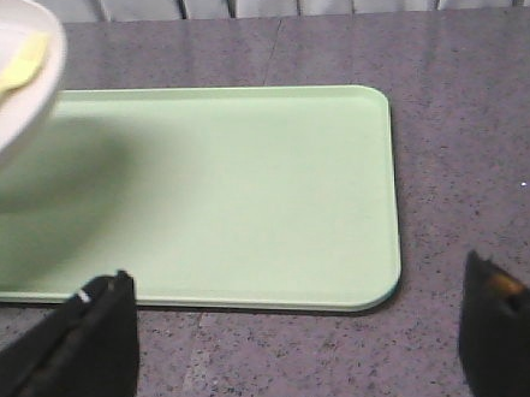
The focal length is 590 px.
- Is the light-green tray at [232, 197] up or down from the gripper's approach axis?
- Down.
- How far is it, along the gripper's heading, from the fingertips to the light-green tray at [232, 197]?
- 325 mm.
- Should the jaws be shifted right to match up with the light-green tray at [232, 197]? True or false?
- False.
